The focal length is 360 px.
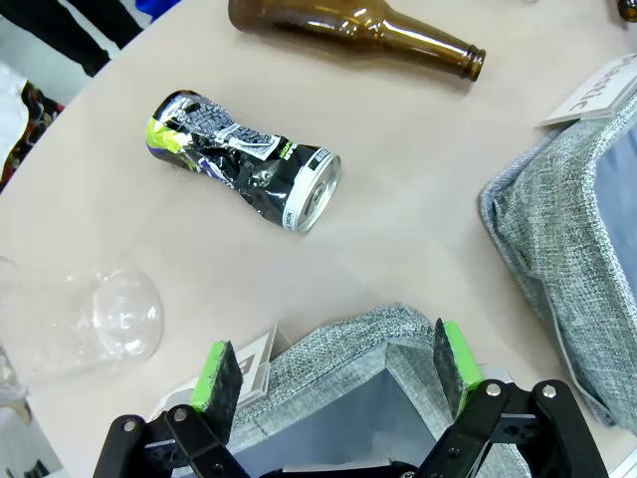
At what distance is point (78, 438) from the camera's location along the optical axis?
0.267 m

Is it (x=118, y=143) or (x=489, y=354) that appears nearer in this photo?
(x=489, y=354)

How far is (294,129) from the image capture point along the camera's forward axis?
10.15 inches

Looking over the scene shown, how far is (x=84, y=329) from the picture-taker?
0.899ft

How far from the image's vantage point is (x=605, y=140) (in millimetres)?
117

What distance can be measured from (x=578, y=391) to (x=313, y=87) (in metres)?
0.308

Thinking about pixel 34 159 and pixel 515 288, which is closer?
pixel 515 288

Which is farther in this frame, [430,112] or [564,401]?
[430,112]

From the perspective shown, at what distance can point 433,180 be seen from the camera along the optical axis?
0.239 m

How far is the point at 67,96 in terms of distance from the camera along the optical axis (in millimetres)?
1113

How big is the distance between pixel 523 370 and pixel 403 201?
0.148 meters

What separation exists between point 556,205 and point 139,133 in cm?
31.2

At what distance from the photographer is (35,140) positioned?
0.539m

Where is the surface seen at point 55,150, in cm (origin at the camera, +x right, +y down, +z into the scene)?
(-27.8, -9.9, 30.1)

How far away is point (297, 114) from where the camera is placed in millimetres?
259

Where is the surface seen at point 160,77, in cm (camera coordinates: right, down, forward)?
(-14.4, -15.3, 28.5)

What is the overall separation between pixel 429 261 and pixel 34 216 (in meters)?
0.383
